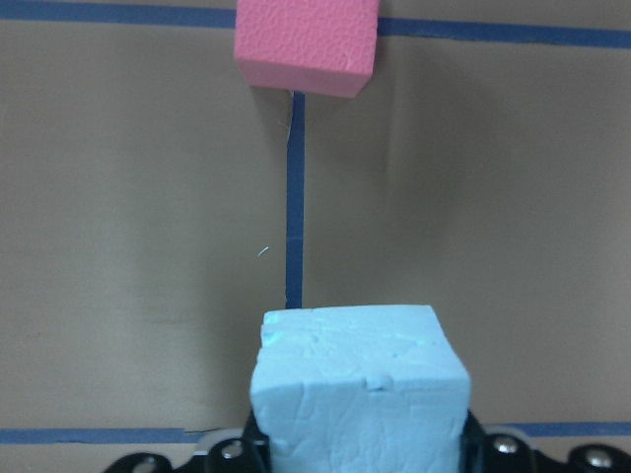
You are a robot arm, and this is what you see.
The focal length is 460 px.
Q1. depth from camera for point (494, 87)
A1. 28.4 centimeters.

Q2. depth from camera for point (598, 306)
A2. 31.2 centimeters.

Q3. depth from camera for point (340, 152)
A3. 28.5 centimeters.

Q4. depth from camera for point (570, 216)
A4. 30.1 centimeters.

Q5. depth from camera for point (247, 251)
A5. 29.2 centimeters.

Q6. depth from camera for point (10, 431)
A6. 30.2 centimeters.

